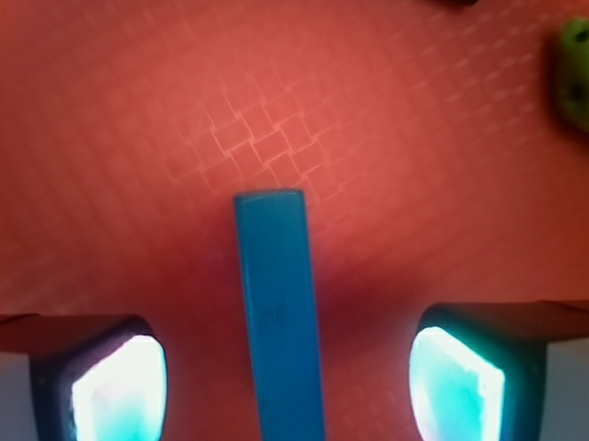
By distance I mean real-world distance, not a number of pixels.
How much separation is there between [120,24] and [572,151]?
17.6 centimetres

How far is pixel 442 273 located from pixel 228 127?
94mm

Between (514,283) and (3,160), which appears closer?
(3,160)

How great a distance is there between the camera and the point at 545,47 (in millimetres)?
121

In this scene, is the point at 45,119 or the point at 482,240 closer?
the point at 45,119

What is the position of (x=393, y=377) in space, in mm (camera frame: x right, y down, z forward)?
(39, 61, 124)

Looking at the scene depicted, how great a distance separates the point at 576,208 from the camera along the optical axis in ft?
0.433

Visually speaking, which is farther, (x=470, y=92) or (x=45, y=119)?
(x=470, y=92)

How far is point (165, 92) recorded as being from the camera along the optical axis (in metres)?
0.099

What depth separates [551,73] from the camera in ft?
0.403

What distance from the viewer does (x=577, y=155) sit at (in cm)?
12.9

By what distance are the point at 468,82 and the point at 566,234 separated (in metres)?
0.077

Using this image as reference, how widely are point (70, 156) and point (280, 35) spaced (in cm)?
7.8

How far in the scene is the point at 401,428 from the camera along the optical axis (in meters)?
0.128

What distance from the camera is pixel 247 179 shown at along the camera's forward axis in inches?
4.19

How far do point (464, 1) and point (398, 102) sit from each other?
0.047 metres

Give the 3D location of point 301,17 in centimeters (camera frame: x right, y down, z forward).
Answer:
(0.3, -6.7, 10.5)

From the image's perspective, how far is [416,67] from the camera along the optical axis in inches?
4.45

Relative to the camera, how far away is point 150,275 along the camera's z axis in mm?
104

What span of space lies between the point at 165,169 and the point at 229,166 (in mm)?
20

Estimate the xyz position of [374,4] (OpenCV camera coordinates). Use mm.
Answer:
(28, -74, 108)
